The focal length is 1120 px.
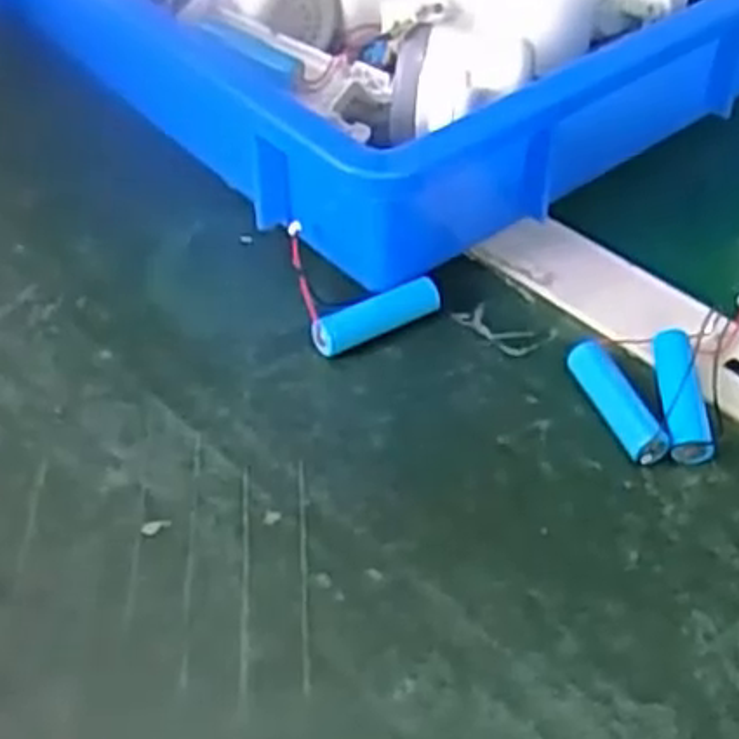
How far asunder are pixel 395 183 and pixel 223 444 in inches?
4.17

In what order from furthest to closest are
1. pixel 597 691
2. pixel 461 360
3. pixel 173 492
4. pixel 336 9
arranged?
pixel 336 9 > pixel 461 360 > pixel 173 492 > pixel 597 691

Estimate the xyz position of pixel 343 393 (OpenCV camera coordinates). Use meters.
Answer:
(-0.009, 0.008, 0.402)

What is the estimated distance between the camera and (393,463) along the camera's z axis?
1.250 ft

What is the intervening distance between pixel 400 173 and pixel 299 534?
4.78 inches

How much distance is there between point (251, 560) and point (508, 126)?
0.171 meters

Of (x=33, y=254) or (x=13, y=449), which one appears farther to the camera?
(x=33, y=254)

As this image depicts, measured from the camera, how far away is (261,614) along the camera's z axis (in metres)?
0.341

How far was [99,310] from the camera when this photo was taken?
42.8 cm

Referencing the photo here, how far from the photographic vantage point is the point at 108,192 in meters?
0.481

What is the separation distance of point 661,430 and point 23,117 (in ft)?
1.088

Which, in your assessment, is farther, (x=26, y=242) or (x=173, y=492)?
(x=26, y=242)

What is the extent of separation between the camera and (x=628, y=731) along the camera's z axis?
1.028ft

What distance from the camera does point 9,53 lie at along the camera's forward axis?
0.557m

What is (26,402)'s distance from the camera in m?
0.398

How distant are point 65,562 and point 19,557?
0.014 meters

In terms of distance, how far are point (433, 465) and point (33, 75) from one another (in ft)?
0.994

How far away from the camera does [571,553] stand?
0.354 m

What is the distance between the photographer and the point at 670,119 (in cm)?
48.8

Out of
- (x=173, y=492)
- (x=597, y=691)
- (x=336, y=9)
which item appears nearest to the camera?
(x=597, y=691)

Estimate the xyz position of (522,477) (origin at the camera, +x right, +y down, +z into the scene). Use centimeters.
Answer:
(5.1, 3.6, 37.7)

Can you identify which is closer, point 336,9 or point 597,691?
point 597,691

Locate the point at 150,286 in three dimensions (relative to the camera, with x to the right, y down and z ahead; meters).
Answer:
(-0.084, -0.033, 0.436)
